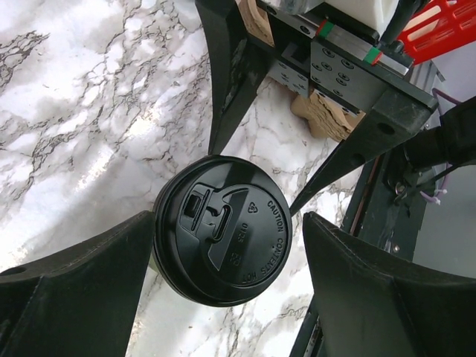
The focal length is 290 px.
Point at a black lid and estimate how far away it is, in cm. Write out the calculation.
Position in the image: (222, 245)
Edge pixels: (222, 156), (222, 306)
Span in the image = 306 - 156 = 150 px
True span ≈ 8.4 cm
Depth = focal length × true span / span in the image = 290 × 8.4 / 150 = 16.2 cm
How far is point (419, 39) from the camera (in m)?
0.358
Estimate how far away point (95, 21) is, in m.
0.277
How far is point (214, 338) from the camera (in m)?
0.270
